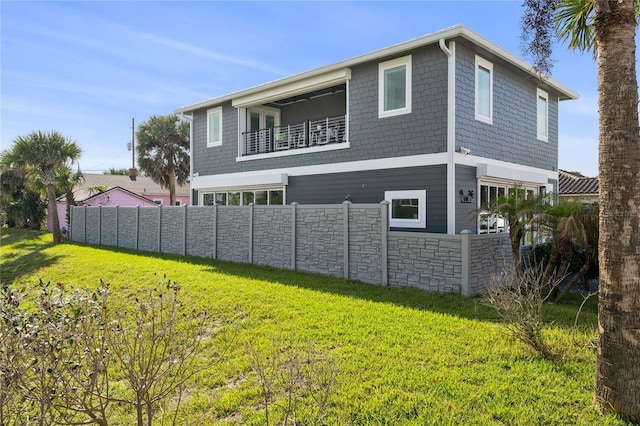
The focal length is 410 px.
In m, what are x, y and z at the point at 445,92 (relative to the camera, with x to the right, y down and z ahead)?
(3.56, -3.42, 11.50)

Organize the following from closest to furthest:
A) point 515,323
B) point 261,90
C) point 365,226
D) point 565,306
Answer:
1. point 515,323
2. point 565,306
3. point 365,226
4. point 261,90

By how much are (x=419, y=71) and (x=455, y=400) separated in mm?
10084

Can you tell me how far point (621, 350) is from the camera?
379 centimetres

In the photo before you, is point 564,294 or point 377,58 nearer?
point 564,294

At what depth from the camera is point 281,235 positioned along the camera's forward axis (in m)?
12.6

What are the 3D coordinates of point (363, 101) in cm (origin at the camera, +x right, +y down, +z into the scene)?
(145, -372, 1354)

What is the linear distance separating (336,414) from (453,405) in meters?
1.22

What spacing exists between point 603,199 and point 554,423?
2.21m

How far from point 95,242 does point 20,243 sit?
4556 millimetres

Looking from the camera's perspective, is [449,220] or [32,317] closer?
[32,317]

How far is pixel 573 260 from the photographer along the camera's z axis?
10266mm

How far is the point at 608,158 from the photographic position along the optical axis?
394 cm

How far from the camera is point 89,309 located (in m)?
3.53

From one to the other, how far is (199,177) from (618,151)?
17861 mm

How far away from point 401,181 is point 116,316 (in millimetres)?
9993

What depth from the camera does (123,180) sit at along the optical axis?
43.2 metres

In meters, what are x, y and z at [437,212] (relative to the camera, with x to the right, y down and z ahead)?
(3.36, -0.01, 11.62)

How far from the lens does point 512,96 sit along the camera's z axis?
14.1 metres

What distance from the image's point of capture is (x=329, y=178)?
47.3 feet

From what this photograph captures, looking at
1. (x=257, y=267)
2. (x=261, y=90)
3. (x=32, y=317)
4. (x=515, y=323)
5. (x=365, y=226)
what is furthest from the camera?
(x=261, y=90)

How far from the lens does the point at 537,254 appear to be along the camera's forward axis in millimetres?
11383
